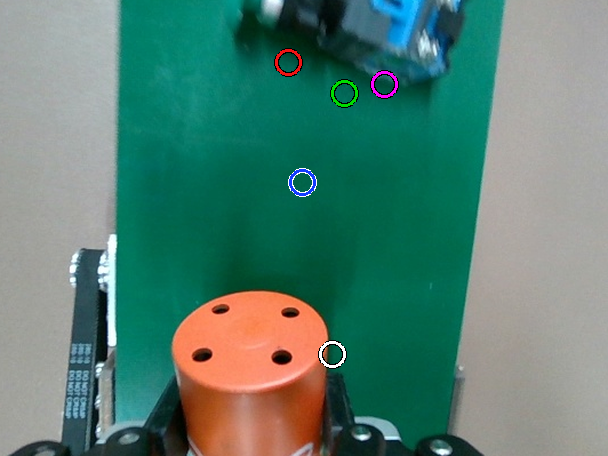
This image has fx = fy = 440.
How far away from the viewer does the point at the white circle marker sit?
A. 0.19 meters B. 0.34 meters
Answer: A
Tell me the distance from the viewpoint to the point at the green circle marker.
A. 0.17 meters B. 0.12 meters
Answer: A
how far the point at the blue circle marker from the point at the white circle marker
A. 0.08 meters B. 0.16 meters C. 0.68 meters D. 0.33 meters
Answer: A
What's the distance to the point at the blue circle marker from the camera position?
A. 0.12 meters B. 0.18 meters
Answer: B
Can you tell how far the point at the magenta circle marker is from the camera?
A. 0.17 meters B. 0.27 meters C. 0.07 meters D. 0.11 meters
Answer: A
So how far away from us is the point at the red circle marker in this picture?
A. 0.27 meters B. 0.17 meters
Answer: B
